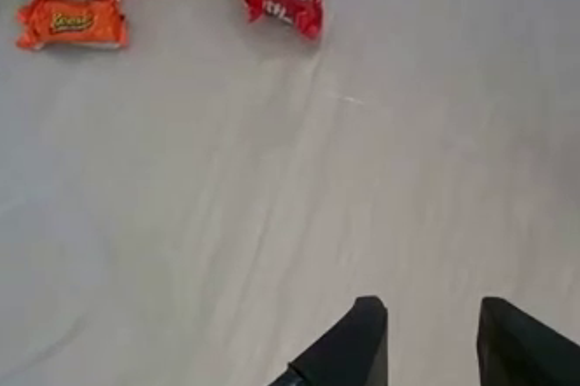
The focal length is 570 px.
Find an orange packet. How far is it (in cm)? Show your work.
Pixel: (86, 23)
Opposite edges: (23, 23), (124, 23)
Apparent size = 124 - 23 = 101 px
True size ~ 7.4 cm
Depth = focal length * true size / apparent size = 570 * 7.4 / 101 = 41.8 cm
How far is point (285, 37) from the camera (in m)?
0.43
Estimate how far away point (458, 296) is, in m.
0.37
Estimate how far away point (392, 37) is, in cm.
44.2
